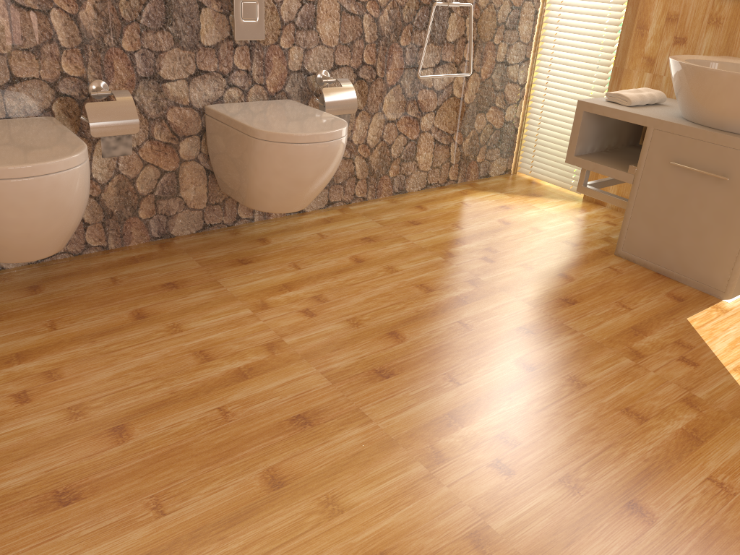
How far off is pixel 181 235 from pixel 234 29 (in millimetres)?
795

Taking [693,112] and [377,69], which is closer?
[693,112]

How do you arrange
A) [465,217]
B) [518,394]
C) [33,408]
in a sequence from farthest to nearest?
[465,217]
[518,394]
[33,408]

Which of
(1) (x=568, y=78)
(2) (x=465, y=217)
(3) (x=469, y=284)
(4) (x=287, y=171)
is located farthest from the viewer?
(1) (x=568, y=78)

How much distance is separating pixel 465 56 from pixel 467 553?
2.40 m

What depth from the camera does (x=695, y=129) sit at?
2.29 m

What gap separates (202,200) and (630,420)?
170 cm

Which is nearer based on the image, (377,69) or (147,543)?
(147,543)

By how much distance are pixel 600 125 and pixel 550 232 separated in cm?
50

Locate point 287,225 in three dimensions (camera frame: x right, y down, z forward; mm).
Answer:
(-347, -222, 2711)

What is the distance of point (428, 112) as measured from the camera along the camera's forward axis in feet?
9.95

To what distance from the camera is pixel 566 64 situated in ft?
10.5

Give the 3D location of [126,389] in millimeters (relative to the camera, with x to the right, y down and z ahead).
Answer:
(-623, 286, 1643)

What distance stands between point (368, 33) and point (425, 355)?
1.47 m

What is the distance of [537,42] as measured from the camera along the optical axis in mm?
3297

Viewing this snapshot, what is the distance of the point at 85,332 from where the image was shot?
6.12 ft

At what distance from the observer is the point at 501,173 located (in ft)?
11.6

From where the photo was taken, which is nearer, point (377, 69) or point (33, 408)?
point (33, 408)

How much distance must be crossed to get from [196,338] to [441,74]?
1662 mm

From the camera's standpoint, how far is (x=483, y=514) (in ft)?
4.42

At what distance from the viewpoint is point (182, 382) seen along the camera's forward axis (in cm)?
168

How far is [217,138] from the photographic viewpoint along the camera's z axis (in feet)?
7.59

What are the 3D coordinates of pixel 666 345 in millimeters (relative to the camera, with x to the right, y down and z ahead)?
(939, 214, 2029)
